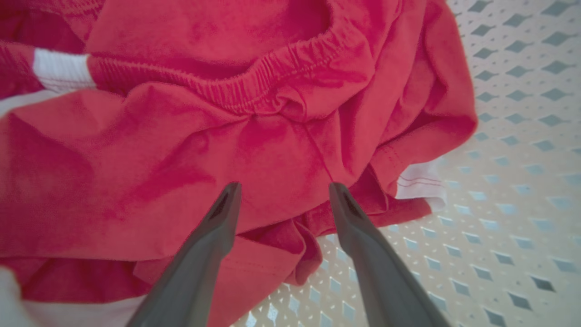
The spot at column 306, row 103 lies at roughly 11 cm from the camera.
The depth of the spot at column 435, row 211 is 13 cm.
The spot at column 463, row 146 has a depth from the camera of 13 cm.
